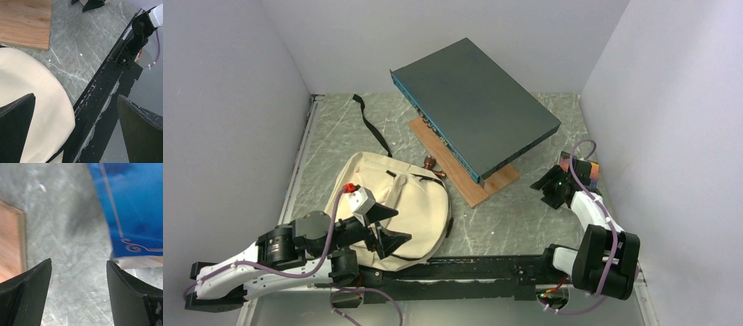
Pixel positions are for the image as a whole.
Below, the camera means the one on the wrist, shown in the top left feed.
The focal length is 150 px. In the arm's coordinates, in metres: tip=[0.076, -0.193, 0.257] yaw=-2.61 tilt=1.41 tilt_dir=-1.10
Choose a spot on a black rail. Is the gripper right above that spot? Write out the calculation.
Black rail: pixel (102, 100)
Where the gripper would land: (49, 130)
Offset right in the image ~ 0.150 m
Offset up in the image ~ 0.107 m
Image right, in the arm's axes = (cos(yaw), sin(yaw)) = (cos(-2.61), sin(-2.61)) = (-0.862, -0.507)
Image up, in the arm's axes = (-sin(yaw), cos(yaw)) = (0.507, -0.862)
Move = offset right * image right + offset up * image up = 0.150 * (-0.862, -0.507) + 0.107 * (0.507, -0.862) = (-0.075, -0.168) m
Target = tip + move = (0.076, -0.193) + (-0.075, -0.168) = (0.001, -0.361) m
Distance to move = sqrt((-0.075)**2 + (-0.168)**2) = 0.184 m
Lined up (within 0.02 m)? 0.184 >= 0.02, so no
